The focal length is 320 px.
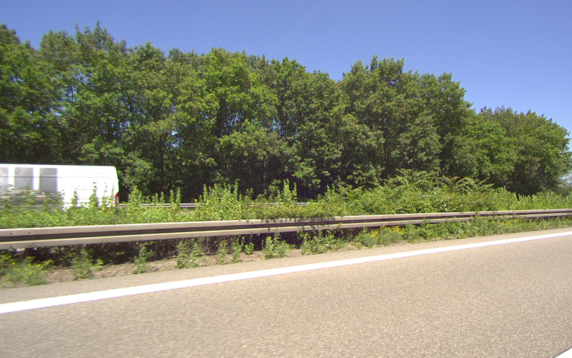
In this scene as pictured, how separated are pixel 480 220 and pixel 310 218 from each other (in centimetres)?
659

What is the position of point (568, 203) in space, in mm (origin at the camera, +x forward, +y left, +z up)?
(15504, -13943, -1153)

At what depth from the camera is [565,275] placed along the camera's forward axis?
5.43 metres

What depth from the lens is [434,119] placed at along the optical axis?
49.4 meters

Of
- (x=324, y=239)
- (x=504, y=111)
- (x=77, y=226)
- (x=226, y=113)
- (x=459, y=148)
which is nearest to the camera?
(x=77, y=226)

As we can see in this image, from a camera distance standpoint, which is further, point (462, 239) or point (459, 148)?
point (459, 148)

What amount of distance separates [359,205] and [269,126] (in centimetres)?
2912

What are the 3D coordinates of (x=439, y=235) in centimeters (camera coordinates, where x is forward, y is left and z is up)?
(959, -467, -166)

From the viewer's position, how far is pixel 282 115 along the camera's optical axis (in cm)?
4245

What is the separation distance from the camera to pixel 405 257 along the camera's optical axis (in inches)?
253

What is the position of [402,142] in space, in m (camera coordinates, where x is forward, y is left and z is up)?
(42.98, -15.87, 4.72)

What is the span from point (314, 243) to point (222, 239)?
6.86 ft

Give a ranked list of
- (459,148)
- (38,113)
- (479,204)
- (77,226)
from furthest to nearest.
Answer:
(459,148)
(38,113)
(479,204)
(77,226)

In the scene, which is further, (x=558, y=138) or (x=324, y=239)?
(x=558, y=138)

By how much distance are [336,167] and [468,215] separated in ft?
101

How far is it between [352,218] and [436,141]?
47.9 meters

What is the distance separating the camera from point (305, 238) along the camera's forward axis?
23.8 ft

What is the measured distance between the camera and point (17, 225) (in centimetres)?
495

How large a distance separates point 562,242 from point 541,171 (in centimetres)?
7224

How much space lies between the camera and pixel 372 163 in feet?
140

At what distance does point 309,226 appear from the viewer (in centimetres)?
757

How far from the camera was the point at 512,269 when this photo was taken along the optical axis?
5654mm

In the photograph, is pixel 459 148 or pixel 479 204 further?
pixel 459 148
